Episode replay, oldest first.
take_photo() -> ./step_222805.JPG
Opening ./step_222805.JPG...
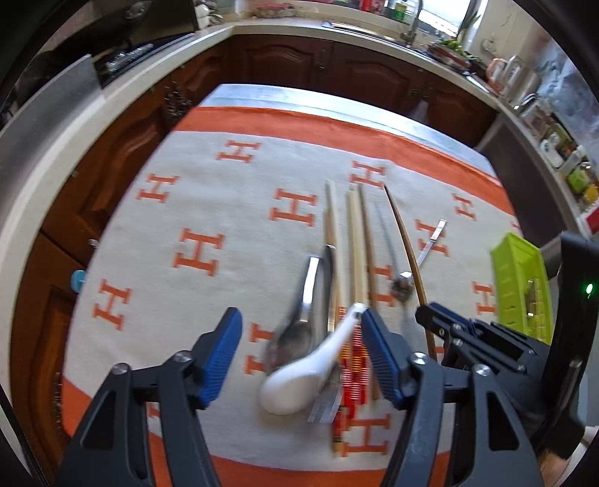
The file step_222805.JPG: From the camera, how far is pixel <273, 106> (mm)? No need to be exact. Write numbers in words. three hundred forty-six millimetres
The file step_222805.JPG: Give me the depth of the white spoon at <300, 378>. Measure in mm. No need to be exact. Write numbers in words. one hundred fifty-three millimetres
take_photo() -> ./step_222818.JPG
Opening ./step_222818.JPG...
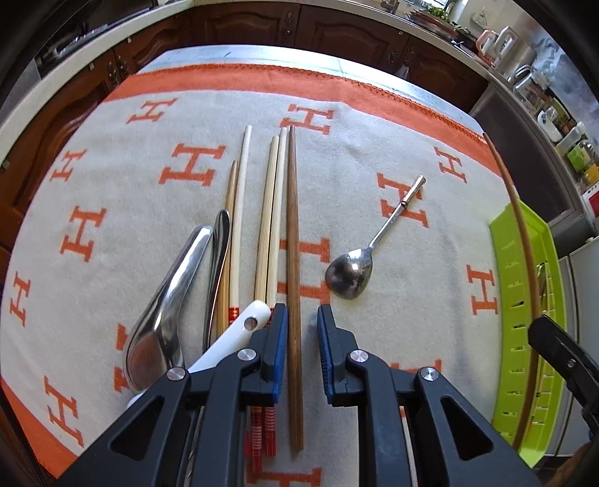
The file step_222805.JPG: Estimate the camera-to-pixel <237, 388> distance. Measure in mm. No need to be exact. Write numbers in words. one hundred sixty-two millimetres
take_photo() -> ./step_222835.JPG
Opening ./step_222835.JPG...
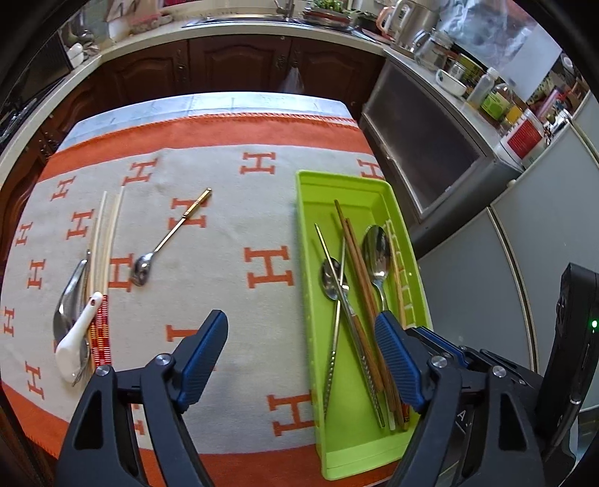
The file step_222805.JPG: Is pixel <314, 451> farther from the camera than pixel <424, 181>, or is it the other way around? pixel <424, 181>
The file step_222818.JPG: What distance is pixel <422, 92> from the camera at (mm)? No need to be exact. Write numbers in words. three hundred one millimetres
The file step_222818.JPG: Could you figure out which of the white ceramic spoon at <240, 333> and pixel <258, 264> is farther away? pixel <258, 264>
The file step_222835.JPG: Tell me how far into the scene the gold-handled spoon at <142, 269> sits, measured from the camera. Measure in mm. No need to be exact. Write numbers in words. two hundred one millimetres
